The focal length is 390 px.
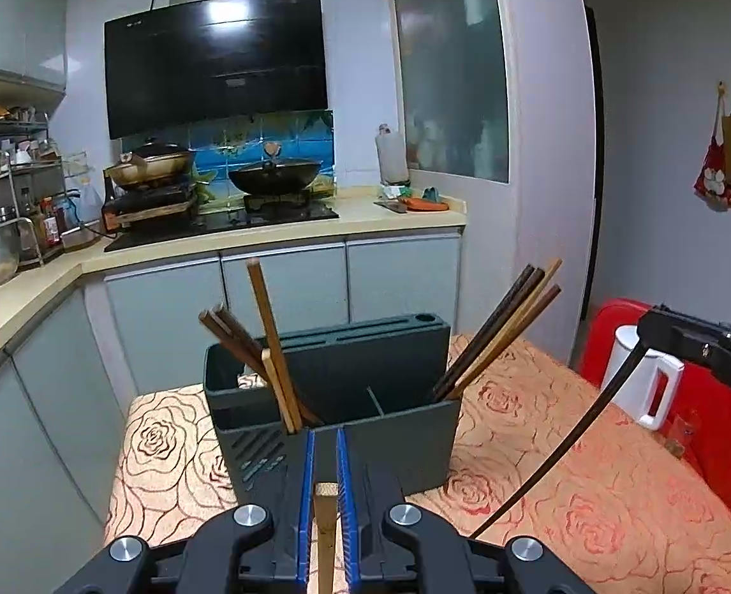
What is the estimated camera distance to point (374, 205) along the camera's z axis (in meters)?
1.402

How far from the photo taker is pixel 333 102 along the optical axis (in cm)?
150.1

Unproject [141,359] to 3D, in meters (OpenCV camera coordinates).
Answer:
(-0.704, 0.185, 1.084)

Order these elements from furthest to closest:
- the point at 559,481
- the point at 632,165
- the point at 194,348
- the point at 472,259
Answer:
the point at 632,165 > the point at 472,259 > the point at 194,348 > the point at 559,481

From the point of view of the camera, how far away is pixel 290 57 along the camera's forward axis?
1.286 m

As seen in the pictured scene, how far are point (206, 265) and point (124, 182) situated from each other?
0.442m

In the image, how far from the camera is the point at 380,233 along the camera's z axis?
1173 millimetres

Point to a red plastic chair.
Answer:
(704, 406)

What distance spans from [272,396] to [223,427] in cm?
5.0

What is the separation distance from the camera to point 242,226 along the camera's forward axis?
1.118 m

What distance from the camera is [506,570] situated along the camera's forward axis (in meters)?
0.062

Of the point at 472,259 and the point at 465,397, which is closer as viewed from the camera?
the point at 465,397

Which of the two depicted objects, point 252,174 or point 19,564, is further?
point 252,174

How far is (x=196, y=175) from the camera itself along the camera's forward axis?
1446 mm

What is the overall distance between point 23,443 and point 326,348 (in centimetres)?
71.8

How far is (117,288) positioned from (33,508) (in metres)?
0.679

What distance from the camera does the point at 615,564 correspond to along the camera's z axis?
24.6 cm

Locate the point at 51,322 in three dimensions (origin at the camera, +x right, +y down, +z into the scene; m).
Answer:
(-0.770, 0.040, 0.745)
